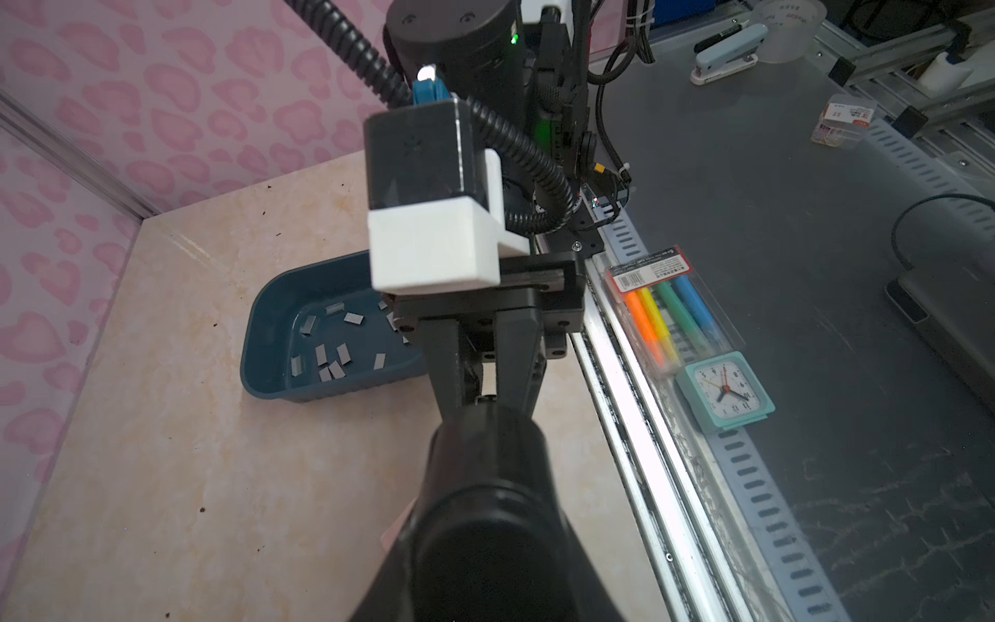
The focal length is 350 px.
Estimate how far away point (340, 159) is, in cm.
65.7
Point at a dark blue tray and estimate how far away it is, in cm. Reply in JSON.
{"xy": [309, 288], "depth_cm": 48.6}
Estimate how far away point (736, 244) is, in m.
0.44
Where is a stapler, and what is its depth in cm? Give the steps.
Pixel: (723, 59)
Opposite edges: (722, 38), (736, 72)
Size in the image = √((736 - 722)² + (72 - 38)²) = 37 px
Actual size ≈ 5.6 cm
Distance = focal length · actual size / size in the image = 350 · 5.6 / 37 = 53.0 cm
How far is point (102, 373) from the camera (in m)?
0.52
